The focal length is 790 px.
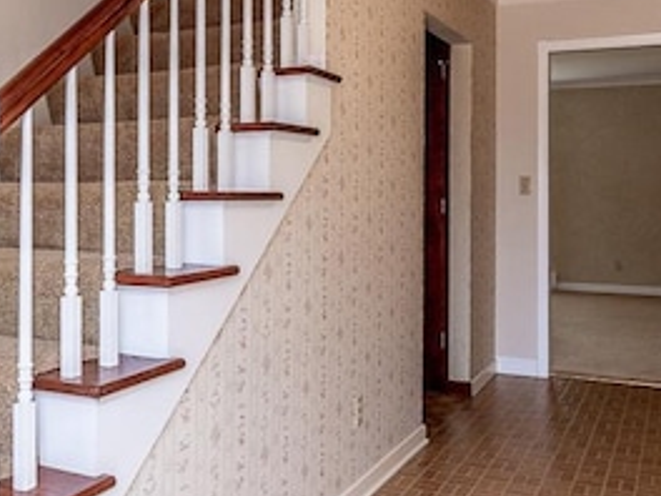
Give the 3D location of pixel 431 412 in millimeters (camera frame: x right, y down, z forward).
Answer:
(565, 921, 4515)

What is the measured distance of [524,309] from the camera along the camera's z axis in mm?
5367

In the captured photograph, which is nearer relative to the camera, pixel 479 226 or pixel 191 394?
pixel 191 394

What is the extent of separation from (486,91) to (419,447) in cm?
242

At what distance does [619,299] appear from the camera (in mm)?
9415

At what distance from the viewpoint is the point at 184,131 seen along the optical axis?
250cm

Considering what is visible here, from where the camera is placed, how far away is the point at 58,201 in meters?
2.44

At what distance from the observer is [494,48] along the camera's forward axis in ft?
17.4

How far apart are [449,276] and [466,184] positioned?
570 millimetres

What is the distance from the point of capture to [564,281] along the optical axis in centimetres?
1029

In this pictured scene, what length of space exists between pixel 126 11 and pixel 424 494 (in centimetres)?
228

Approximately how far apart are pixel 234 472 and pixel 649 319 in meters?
6.57

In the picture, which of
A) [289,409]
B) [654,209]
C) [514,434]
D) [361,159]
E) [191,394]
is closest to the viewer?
[191,394]

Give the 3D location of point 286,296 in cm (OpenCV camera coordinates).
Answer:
(-14, 16, 256)

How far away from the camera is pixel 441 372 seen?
4934 millimetres

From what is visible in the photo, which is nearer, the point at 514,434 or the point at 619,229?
the point at 514,434

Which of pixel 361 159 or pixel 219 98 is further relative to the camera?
pixel 361 159

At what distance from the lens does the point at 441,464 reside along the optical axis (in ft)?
11.9

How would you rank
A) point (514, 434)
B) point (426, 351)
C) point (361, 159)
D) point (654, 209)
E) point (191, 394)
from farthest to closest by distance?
point (654, 209) → point (426, 351) → point (514, 434) → point (361, 159) → point (191, 394)

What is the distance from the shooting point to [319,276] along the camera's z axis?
9.18ft

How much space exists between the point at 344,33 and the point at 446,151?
1.95 meters

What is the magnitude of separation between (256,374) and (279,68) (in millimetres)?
1015

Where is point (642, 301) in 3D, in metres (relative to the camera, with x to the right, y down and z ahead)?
(3.55, 0.61, 9.23)
